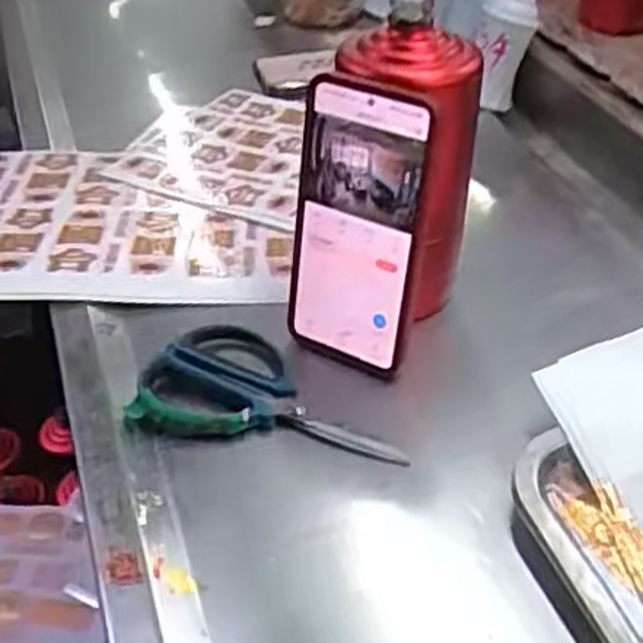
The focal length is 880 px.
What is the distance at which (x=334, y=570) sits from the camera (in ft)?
1.405

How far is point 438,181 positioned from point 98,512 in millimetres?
260

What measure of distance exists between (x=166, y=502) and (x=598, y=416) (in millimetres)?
240

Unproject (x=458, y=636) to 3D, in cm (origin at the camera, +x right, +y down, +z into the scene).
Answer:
(6.2, 14.4, 39.7)

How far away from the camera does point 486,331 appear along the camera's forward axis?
0.591m

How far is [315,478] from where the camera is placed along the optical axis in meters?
0.475

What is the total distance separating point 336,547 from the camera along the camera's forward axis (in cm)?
43.8

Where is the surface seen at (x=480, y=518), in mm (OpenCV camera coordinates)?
(82, 102, 452)

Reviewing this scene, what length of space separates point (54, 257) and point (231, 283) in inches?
5.12

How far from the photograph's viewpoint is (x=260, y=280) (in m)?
0.630

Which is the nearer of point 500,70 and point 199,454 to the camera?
point 199,454

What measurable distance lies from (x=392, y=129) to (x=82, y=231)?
0.287m

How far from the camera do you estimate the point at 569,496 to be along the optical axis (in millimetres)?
459

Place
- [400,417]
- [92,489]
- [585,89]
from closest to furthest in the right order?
[92,489], [400,417], [585,89]

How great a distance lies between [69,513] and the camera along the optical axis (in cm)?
98.0

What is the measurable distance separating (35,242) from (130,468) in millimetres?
238

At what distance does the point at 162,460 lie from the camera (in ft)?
1.625

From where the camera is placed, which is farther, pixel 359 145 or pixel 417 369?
pixel 417 369

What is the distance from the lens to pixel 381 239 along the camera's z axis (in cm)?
50.7

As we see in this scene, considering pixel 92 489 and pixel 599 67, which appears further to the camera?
pixel 599 67

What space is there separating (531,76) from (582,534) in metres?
0.537

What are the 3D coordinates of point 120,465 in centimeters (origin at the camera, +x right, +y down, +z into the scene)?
(-11.0, 7.9, 48.5)

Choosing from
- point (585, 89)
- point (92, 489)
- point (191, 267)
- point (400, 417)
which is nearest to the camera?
point (92, 489)
